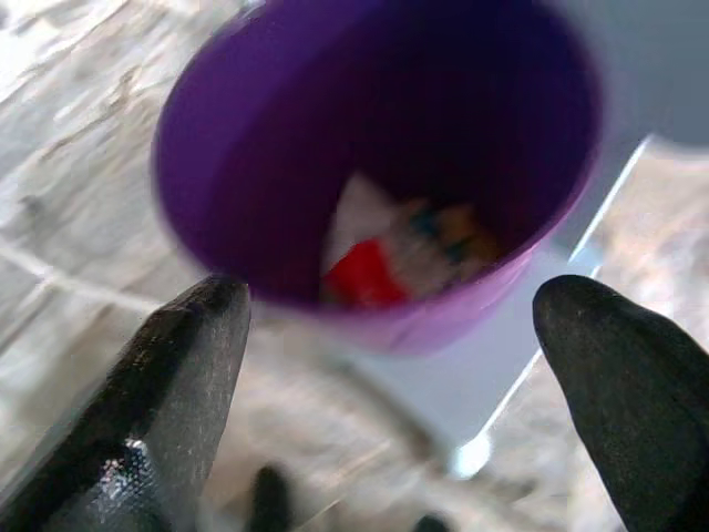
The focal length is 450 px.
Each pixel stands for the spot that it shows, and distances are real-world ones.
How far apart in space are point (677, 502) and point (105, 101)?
1512 millimetres

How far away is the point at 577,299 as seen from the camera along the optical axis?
0.283 feet

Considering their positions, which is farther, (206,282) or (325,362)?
(325,362)

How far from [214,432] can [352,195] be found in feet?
1.44

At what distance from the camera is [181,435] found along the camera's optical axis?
0.07 m

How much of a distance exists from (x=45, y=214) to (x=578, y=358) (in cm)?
135.8

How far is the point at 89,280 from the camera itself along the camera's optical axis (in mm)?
1029

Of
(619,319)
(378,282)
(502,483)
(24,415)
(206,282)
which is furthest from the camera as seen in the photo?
(24,415)

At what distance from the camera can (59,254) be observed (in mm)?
1081

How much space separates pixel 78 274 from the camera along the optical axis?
3.419ft

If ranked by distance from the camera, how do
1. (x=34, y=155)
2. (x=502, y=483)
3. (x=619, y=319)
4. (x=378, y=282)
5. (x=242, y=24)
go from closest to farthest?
(x=619, y=319) < (x=242, y=24) < (x=378, y=282) < (x=502, y=483) < (x=34, y=155)

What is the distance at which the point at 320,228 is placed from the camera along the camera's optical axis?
0.50 meters

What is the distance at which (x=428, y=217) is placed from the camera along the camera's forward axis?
528 millimetres

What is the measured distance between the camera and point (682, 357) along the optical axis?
0.06 meters

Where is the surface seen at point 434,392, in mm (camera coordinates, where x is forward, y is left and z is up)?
(511, -92, -150)

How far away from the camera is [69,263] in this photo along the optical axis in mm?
1062

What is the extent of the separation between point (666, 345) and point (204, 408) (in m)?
0.07

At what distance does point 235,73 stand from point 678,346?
0.35m

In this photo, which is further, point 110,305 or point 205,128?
point 110,305

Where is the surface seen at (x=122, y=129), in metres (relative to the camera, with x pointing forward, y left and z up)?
(1.214, 0.629, 0.357)

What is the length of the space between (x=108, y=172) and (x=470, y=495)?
1.11 meters

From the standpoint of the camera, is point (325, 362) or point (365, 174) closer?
point (365, 174)

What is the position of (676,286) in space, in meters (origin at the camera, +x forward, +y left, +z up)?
(0.772, -0.556, -0.044)
